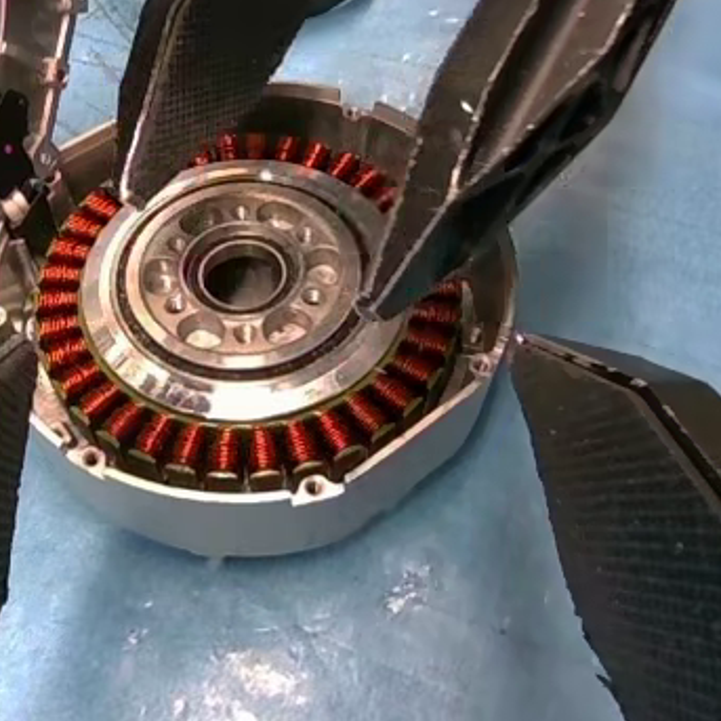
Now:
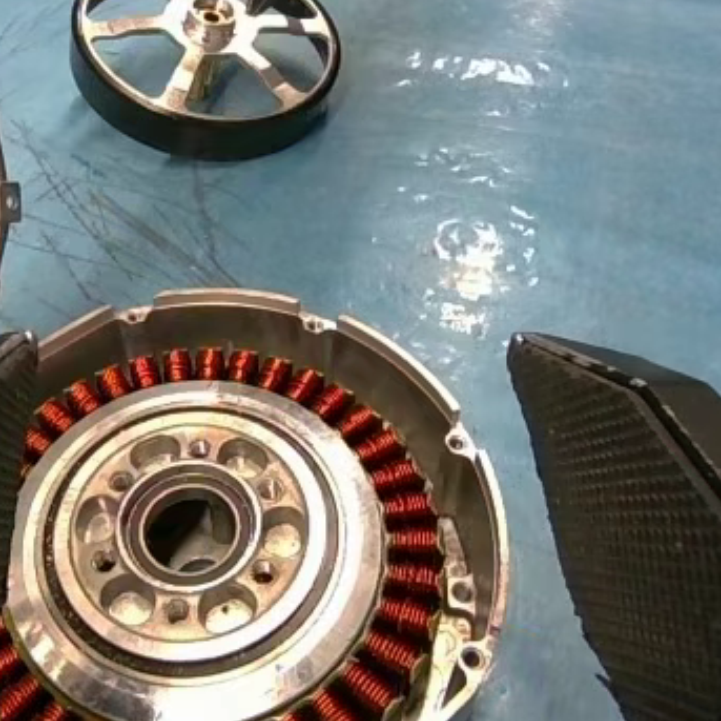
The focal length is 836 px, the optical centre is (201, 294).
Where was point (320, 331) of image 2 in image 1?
[357, 117]
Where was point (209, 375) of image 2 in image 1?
[257, 155]
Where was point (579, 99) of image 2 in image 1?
out of view
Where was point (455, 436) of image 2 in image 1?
hidden
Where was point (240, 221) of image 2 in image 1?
hidden
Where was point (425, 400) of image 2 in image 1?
hidden
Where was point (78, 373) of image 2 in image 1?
hidden
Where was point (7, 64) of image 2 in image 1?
out of view
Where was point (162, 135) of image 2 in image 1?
out of view
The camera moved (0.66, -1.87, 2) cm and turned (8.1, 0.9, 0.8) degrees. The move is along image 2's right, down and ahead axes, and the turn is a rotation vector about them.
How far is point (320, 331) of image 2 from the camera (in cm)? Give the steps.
Same point in image 1: (357, 117)
Lens distortion: small
Corrected for the turn = (357, 117) rotated by (-8.1, -0.9, -0.8) degrees = (339, 236)
Disparity in y = 236 - 331 = -95 px
Pixels from centre = 236 - 294 = -58 px
Depth = (focal length * move down - pixels from centre * move ahead) / disparity = (836 * (-1.87) - (-58) * 2) / (-95) = (-1563.32 - (-116)) / (-95) = -1447.32 / (-95) = 15.2 cm
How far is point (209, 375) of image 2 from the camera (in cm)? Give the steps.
Same point in image 1: (257, 155)
Lens distortion: small
Corrected for the turn = (257, 155) rotated by (-8.1, -0.9, -0.8) degrees = (242, 274)
Disparity in y = 274 - 375 = -101 px
Pixels from centre = 274 - 294 = -20 px
Depth = (focal length * move down - pixels from centre * move ahead) / disparity = (836 * (-1.87) - (-20) * 2) / (-101) = (-1563.32 - (-40)) / (-101) = -1523.32 / (-101) = 15.1 cm
